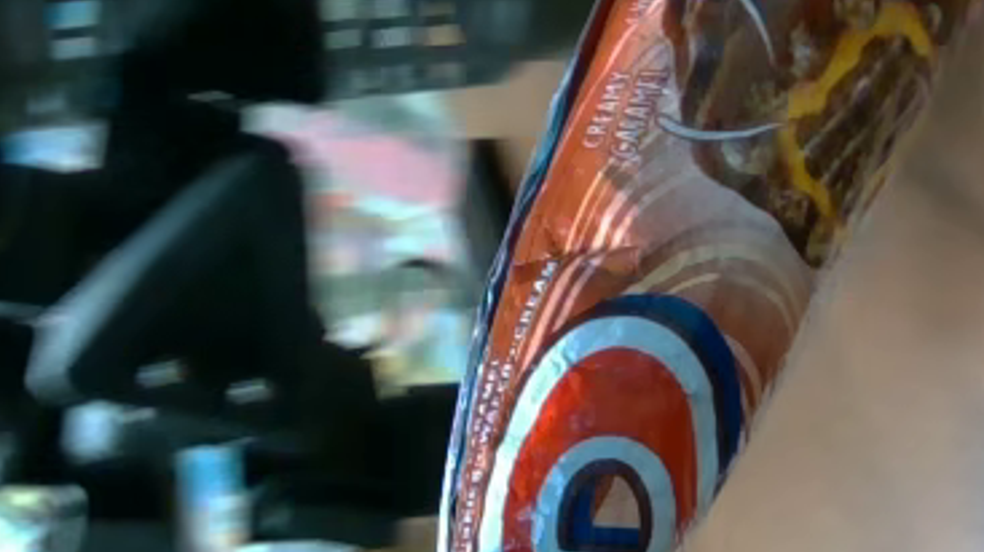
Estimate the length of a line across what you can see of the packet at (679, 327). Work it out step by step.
Actual size ≈ 2.7 cm
Edges: (508, 235), (774, 378)
Size in pixels = √((774 - 508)² + (378 - 235)²) = 302 px
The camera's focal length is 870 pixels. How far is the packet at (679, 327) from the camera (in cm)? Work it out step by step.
Distance = focal length · actual size / size in pixels = 870 · 2.7 / 302 = 7.8 cm
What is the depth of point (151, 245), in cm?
18.1
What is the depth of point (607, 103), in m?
0.080
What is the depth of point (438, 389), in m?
0.416
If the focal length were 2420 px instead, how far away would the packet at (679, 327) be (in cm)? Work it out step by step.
Distance = focal length · actual size / size in pixels = 2420 · 2.7 / 302 = 21.6 cm
